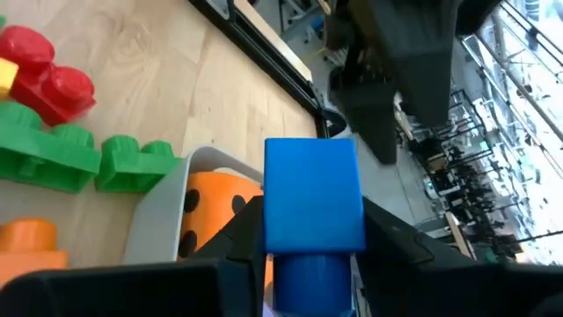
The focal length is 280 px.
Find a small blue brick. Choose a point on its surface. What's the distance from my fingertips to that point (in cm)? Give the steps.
Where the fingertips would meet: pixel (310, 208), depth ≈ 10.9 cm
Small blue brick: pixel (313, 207), depth ≈ 9.2 cm
Forward = object depth − fingertip depth = 9.2 − 10.9 = -1.7 cm
Right of the fingertips ≈ -0.1 cm
Down from the fingertips ≈ -0.3 cm
Total distance = √(forward² + right² + down²) = √((-1.7)² + (-0.1)² + (-0.3)²) = 1.7 cm
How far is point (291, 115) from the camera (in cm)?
55.6
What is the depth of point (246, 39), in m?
0.49
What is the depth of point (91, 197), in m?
0.21
